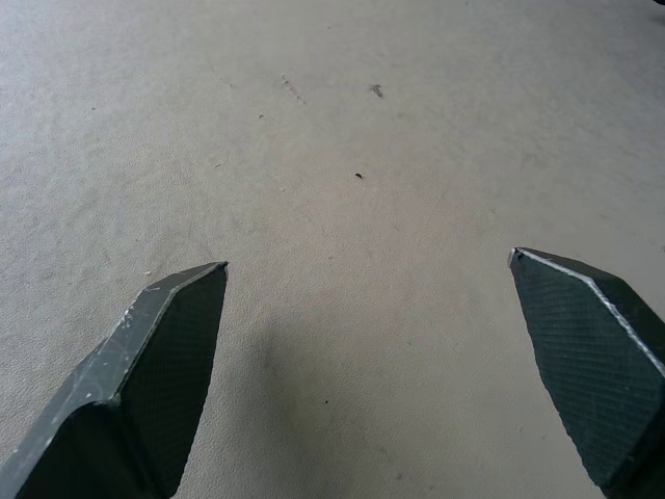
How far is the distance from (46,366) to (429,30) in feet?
0.757

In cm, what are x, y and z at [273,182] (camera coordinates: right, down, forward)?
(-2.0, -2.4, 14.2)

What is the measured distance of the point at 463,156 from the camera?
164 millimetres

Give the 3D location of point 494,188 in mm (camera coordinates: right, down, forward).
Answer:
(61, -24, 155)

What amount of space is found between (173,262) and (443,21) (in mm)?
208

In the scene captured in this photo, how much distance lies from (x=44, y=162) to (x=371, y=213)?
0.361 feet

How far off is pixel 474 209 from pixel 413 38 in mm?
120

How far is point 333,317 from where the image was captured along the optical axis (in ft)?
0.377

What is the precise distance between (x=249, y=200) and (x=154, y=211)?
0.098ft

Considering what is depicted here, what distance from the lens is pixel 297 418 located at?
0.321ft

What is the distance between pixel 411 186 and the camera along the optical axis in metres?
0.150

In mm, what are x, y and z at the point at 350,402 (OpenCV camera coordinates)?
(5, 38, 102)

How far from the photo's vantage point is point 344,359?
0.355 ft

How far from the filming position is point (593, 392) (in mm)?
70

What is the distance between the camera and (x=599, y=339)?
0.068 meters

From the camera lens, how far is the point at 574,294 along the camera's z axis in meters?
0.074

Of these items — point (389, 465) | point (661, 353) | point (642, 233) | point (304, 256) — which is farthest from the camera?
point (642, 233)

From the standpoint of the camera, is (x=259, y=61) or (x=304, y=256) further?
(x=259, y=61)

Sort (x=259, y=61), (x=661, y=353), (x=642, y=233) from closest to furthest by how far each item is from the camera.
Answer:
1. (x=661, y=353)
2. (x=642, y=233)
3. (x=259, y=61)

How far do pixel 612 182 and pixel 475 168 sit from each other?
60mm

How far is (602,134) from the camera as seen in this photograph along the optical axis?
186 mm

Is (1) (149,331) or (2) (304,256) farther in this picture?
(2) (304,256)

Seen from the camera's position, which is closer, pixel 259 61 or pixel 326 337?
pixel 326 337
